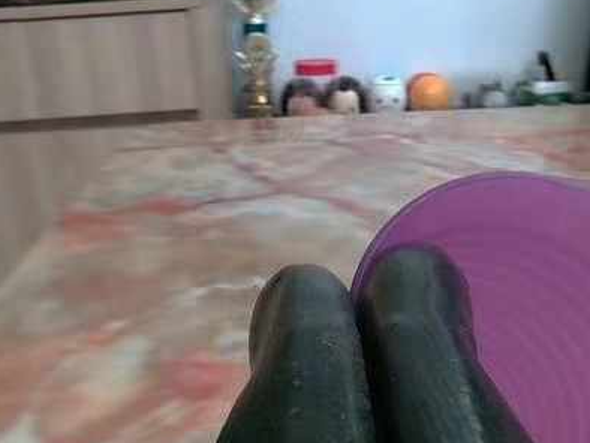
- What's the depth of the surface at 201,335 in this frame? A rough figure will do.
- 375 mm
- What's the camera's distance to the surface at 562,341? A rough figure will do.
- 128 mm
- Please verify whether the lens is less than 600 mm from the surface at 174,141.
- no
